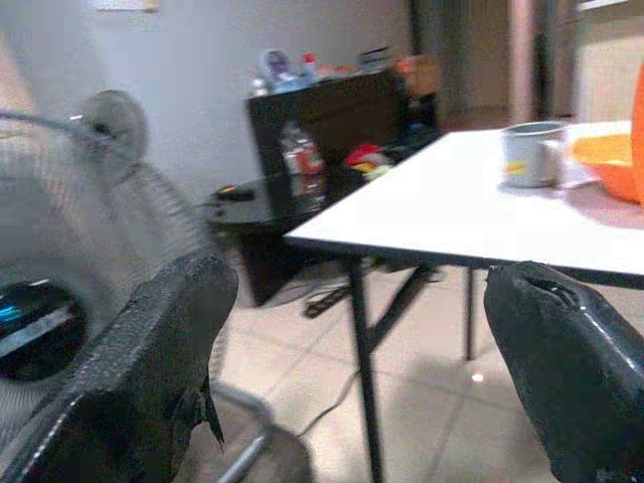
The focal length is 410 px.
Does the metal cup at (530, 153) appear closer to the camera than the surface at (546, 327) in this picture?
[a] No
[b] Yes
a
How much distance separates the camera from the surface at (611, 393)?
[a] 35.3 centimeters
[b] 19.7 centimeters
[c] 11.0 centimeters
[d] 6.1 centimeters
d
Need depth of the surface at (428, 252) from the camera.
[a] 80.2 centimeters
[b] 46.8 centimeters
b
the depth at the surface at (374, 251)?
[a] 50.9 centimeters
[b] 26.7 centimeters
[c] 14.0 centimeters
a
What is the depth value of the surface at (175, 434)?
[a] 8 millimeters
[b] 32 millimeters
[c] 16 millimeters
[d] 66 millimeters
d
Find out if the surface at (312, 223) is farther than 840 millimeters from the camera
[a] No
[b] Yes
a
